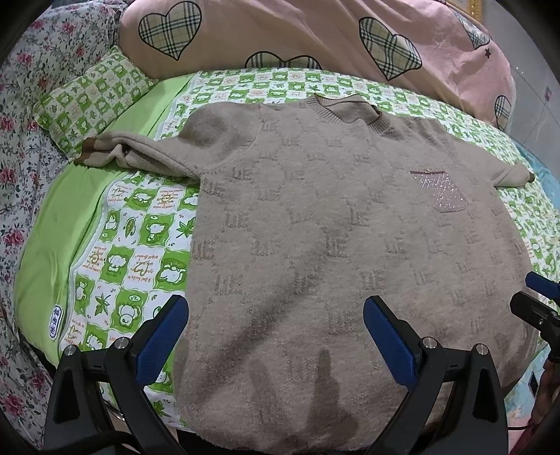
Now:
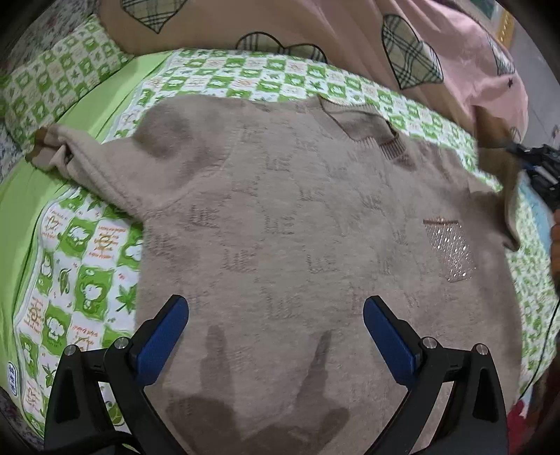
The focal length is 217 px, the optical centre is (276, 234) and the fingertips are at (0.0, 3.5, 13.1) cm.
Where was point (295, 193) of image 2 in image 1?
[304, 157]
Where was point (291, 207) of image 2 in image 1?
[302, 165]
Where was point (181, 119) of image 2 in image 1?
[218, 118]
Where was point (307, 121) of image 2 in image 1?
[309, 113]
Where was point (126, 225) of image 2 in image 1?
[183, 187]
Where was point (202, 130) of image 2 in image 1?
[234, 124]
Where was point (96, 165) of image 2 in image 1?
[157, 149]
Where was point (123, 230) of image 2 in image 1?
[181, 190]
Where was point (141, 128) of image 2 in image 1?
[187, 127]
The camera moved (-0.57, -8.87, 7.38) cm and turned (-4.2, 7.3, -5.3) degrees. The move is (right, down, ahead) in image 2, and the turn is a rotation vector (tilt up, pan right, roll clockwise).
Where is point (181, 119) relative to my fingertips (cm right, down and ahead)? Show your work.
Match in image 1: (218, 118)
Lens distortion: too large to triangulate
Depth ~ 20.8 cm
Right of the camera ~ -10.9 cm
Down from the camera ~ -13.2 cm
Offset = (right, down, depth) - fingertips = (-10.9, -13.2, 20.8) - (0.0, 3.5, 13.1) = (-10.9, -16.7, 7.7) cm
Would closing now pinch that exact spot? no
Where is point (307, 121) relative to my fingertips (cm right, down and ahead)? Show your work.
Match in image 1: (309, 113)
Lens distortion: too large to triangulate
Depth ~ 27.2 cm
Right of the camera ~ 4.4 cm
Down from the camera ~ -15.7 cm
Offset = (right, down, depth) - fingertips = (4.4, -15.7, 27.2) - (0.0, 3.5, 13.1) = (4.4, -19.2, 14.1) cm
Would closing now pinch that exact spot? no
